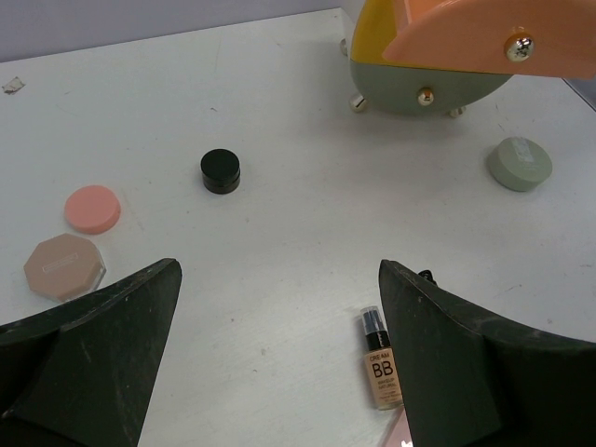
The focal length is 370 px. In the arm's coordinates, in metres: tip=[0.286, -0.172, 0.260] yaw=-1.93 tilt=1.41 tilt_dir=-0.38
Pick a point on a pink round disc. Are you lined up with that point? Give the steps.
Pink round disc: pixel (91, 209)
Spot straight below the gripper: (253, 368)
Error right in the image ≈ -0.187 m
Error up in the image ≈ 0.157 m
Image right, in the arm's axes = (cos(yaw), sin(yaw)) = (cos(-1.93), sin(-1.93)) = (-0.352, -0.936)
Image up, in the arm's axes = (-sin(yaw), cos(yaw)) = (0.936, -0.352)
Move = error right × image right + error up × image up = -0.187 × (-0.352, -0.936) + 0.157 × (0.936, -0.352) = (0.213, 0.120) m
New position = tip + move = (0.286, -0.172) + (0.213, 0.120) = (0.499, -0.052) m
Distance to move = √(0.213² + 0.120²) = 0.244 m
Lined up (within 0.02 m)? 0.244 ≥ 0.02, so no
